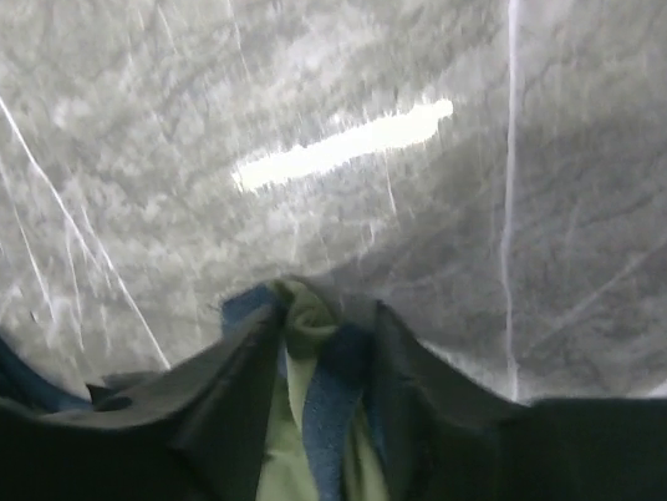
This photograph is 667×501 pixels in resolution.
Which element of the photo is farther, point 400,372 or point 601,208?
point 601,208

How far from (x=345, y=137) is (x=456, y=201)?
0.04 metres

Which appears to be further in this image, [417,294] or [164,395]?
[417,294]

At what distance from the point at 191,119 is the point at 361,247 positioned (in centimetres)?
6.8

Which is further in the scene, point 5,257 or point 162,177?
point 5,257

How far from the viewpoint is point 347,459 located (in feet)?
0.56

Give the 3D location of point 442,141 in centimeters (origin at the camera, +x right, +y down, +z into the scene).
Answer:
(2.8, -2.8, 12.7)

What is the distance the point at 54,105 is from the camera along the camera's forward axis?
179mm

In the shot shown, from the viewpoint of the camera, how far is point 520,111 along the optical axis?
11.7cm

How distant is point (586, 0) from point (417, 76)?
4.0 centimetres

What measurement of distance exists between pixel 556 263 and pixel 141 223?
0.461 feet

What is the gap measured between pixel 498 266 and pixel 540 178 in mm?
26

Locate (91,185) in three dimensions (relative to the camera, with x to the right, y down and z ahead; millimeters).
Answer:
(-91, -24, 184)

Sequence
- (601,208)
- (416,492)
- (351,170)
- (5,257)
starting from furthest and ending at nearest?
(5,257)
(351,170)
(601,208)
(416,492)

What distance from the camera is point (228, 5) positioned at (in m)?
0.14

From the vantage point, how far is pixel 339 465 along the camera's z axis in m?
0.17

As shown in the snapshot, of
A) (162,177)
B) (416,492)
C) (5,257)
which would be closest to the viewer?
(416,492)

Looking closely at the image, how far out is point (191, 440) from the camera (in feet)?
0.23

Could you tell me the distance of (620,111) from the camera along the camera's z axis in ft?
0.36

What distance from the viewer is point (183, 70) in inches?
5.98

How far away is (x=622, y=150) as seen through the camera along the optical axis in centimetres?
11.1

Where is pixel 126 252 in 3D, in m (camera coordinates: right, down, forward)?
(-0.079, 0.001, 0.189)

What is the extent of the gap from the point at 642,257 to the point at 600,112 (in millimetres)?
36
